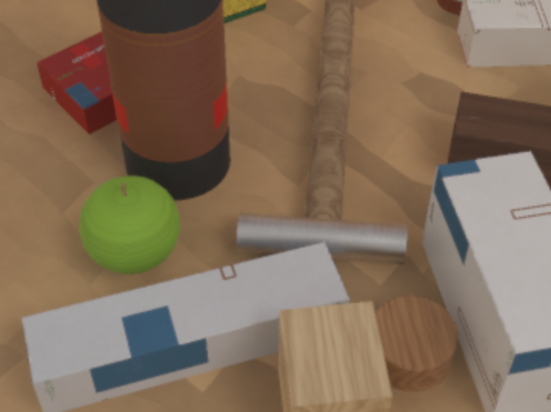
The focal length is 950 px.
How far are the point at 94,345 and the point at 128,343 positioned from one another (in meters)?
0.02

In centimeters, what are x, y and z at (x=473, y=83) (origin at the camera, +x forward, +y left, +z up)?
(74.7, -15.7, 9.7)

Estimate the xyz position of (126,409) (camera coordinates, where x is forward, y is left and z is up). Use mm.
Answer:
(565, 87, -119)

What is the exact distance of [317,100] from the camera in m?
0.71

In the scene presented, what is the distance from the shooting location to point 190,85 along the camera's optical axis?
1.934 ft

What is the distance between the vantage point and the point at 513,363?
50.6 cm

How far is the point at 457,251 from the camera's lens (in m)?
0.57

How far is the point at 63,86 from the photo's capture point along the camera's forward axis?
70.2 centimetres

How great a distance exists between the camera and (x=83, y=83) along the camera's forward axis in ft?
2.31

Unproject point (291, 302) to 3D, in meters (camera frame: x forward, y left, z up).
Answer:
(0.566, -0.010, -0.057)

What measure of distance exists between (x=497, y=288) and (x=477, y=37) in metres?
0.28

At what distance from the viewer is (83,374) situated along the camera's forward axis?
21.30 inches

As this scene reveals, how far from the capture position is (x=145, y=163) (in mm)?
645

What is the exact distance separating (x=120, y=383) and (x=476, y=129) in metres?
0.29

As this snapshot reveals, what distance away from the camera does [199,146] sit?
634 mm
